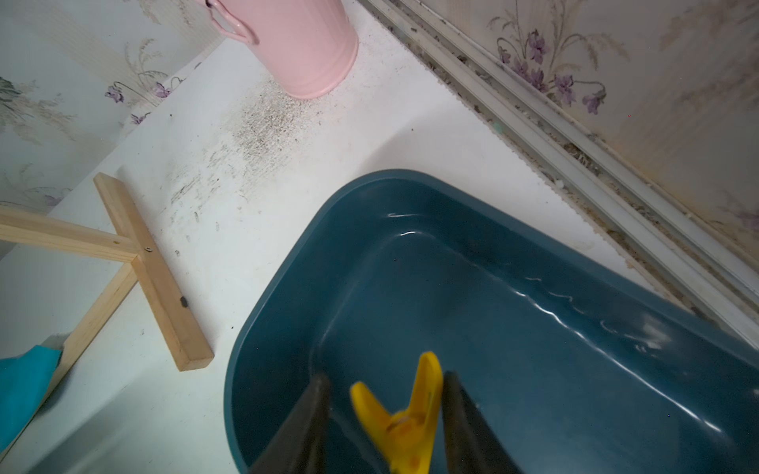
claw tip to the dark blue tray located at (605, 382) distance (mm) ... 127
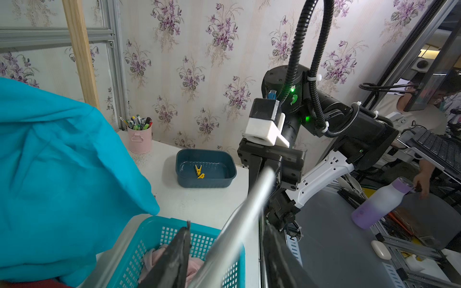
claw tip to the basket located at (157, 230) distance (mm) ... 394
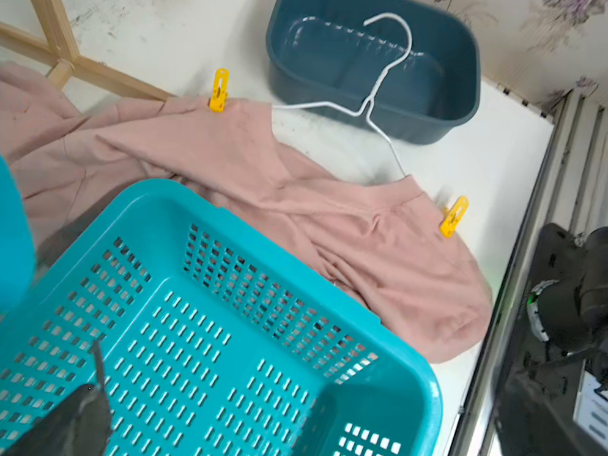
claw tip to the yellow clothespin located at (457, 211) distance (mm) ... 379
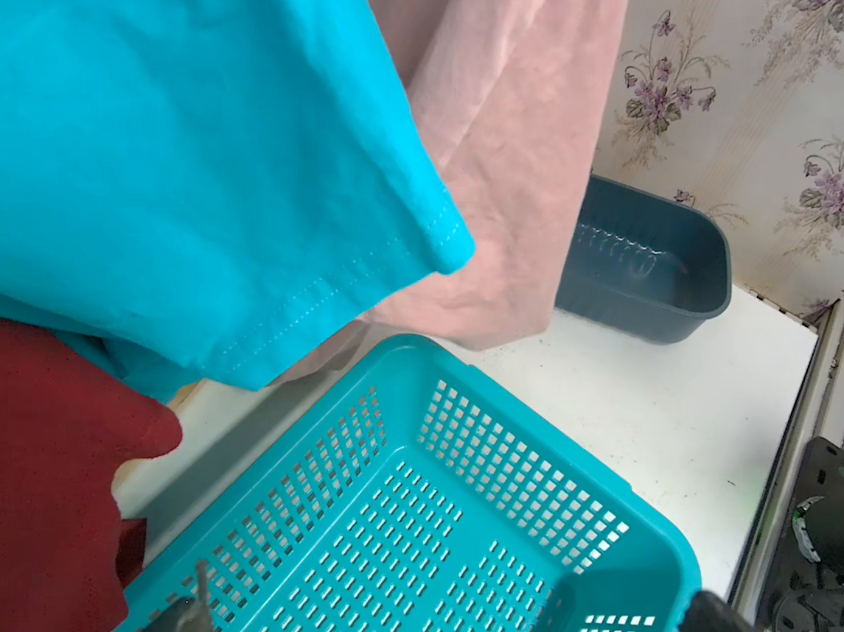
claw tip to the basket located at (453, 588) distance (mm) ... 321
